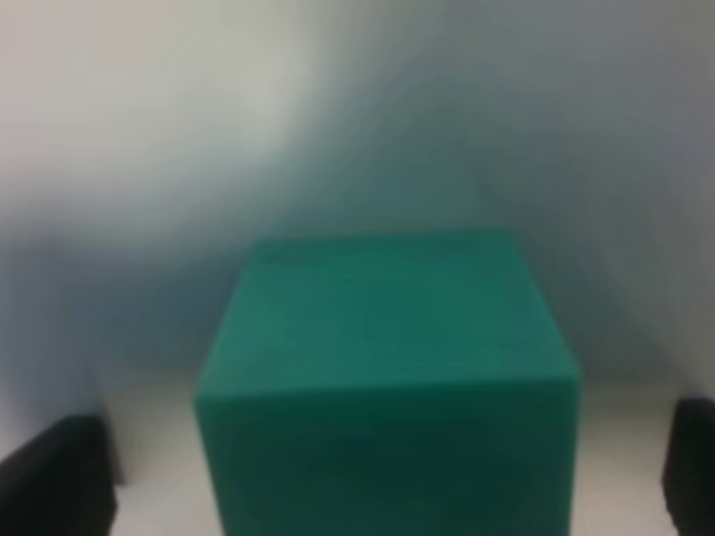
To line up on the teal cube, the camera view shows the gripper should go up.
